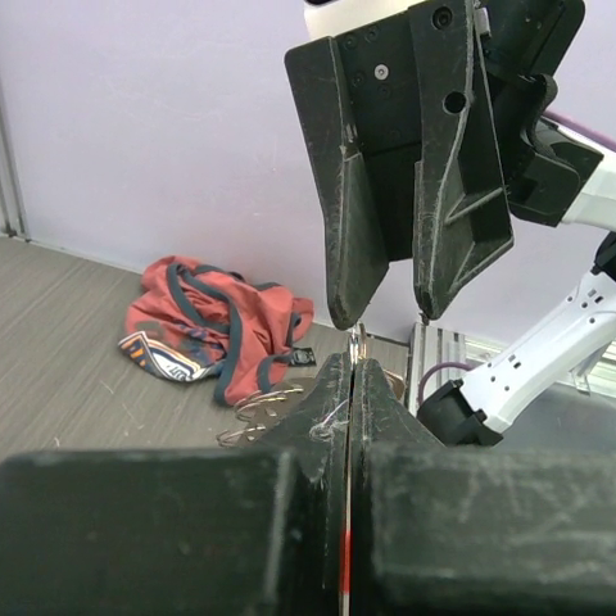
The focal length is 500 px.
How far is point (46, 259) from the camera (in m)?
0.808
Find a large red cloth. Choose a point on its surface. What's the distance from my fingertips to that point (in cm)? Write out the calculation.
Where the fingertips would meet: pixel (348, 367), depth ≈ 14.9 cm
Large red cloth: pixel (199, 324), depth ≈ 70.8 cm
Ahead = object depth - fingertip depth = 70.8 - 14.9 = 55.9 cm
Right of the fingertips ≈ -21.8 cm
Down from the fingertips ≈ 0.3 cm
Distance = sqrt(ahead^2 + right^2 + down^2) = sqrt(55.9^2 + (-21.8)^2 + 0.3^2) = 60.0 cm
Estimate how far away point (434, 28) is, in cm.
18.3
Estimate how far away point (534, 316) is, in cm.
85.2
